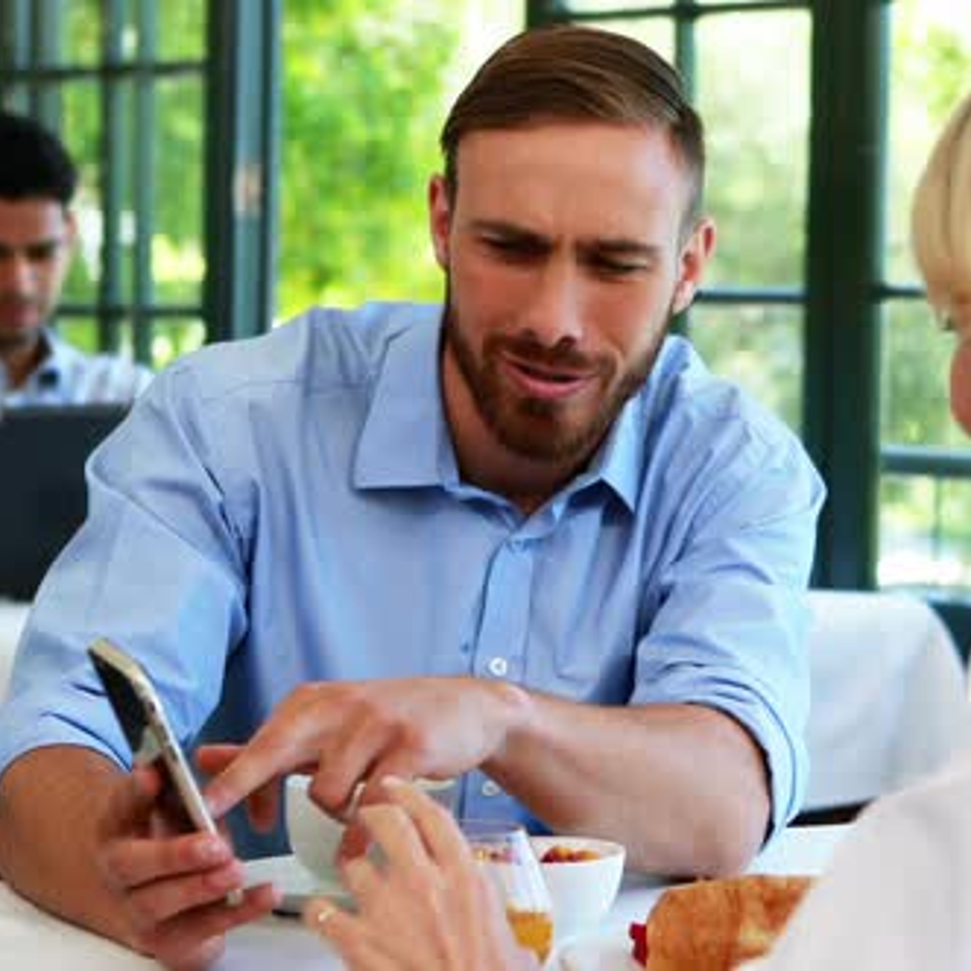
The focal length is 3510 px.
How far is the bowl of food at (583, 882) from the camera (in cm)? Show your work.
Edges: (571, 836), (571, 938)
Actual size ≈ 4.4 cm
Size in the image = 938 - 836 = 102 px
Distance = focal length × actual size / size in the image = 3510 × 4.4 / 102 = 151.4 cm
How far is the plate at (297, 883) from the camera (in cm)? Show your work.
Edges: (242, 864), (352, 905)
Actual size ≈ 5.3 cm
Size in the image = √((352 - 242)² + (905 - 864)²) = 117 px
Distance = focal length × actual size / size in the image = 3510 × 5.3 / 117 = 159.0 cm
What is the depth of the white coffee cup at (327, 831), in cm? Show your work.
Edges: (283, 797), (455, 803)
Actual size ≈ 7.6 cm
Size in the image = √((455 - 283)² + (803 - 797)²) = 172 px
Distance = focal length × actual size / size in the image = 3510 × 7.6 / 172 = 155.1 cm
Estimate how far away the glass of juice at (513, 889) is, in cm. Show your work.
Edges: (477, 820), (548, 961)
Actual size ≈ 6.4 cm
Size in the image = √((548 - 477)² + (961 - 820)²) = 158 px
Distance = focal length × actual size / size in the image = 3510 × 6.4 / 158 = 142.2 cm
